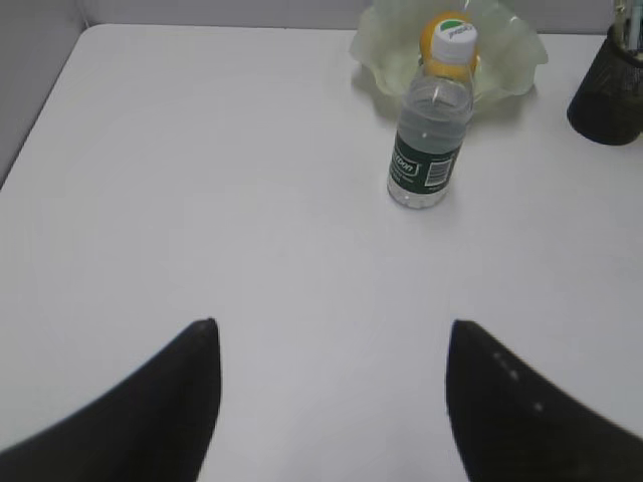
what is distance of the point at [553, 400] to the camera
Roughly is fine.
Around 83 mm.
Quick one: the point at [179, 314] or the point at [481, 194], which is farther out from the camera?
the point at [481, 194]
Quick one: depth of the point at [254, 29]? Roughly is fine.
Maybe 644 mm.
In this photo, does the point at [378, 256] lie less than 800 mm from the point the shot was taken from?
yes
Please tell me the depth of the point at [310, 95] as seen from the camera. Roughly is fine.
It's about 570 mm away.
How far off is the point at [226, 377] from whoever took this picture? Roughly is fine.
Approximately 372 mm.
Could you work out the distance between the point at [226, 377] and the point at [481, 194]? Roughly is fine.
It's about 295 mm.
